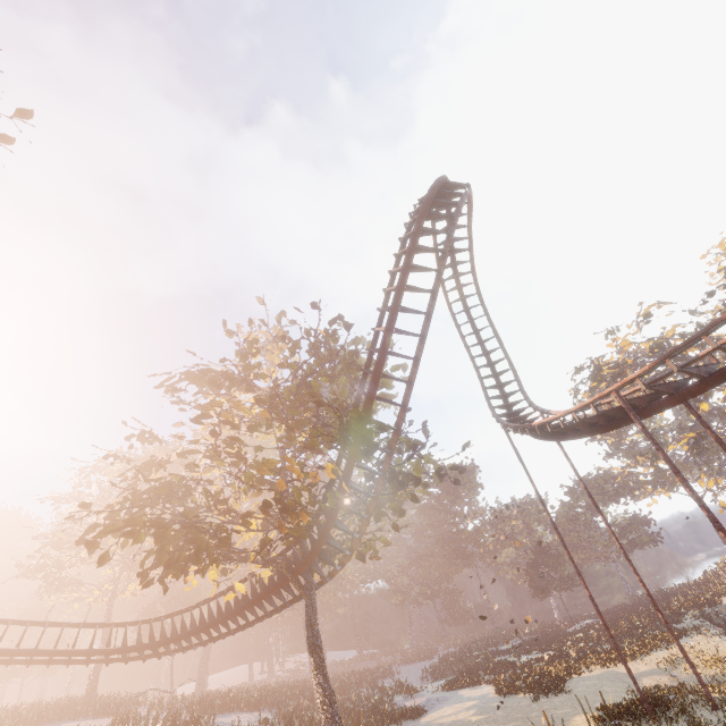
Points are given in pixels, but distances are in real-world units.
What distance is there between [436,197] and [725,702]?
2150 centimetres

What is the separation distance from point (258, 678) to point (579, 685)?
79.7 meters

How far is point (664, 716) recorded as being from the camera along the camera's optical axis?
1252 cm

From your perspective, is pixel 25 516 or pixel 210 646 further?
pixel 25 516

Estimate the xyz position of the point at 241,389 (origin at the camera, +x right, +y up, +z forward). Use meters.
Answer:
(-7.75, -1.69, 23.06)

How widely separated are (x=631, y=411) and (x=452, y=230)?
29.8 feet

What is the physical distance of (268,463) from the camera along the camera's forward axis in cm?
1277

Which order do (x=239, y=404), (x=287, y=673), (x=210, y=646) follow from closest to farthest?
1. (x=239, y=404)
2. (x=210, y=646)
3. (x=287, y=673)

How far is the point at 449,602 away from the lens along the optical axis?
63.3m

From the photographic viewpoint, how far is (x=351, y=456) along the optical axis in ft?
45.1

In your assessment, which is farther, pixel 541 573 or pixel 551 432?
pixel 541 573

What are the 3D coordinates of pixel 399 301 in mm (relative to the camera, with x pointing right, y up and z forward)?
(1412, 2367, 13898)

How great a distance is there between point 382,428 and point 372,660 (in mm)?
77770

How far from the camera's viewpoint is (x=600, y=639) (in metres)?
28.2

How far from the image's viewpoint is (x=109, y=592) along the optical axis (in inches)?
1656

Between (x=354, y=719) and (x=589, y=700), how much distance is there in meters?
13.0

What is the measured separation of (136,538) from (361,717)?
17.7 meters

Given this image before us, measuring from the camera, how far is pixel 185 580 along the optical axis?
50.6 ft

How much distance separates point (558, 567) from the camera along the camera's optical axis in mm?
48875

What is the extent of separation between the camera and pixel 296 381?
65.9 ft

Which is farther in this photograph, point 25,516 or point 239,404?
point 25,516

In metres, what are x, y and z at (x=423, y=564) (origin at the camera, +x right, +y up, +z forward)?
(12.35, -40.98, 73.88)

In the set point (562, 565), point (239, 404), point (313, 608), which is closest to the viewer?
point (239, 404)
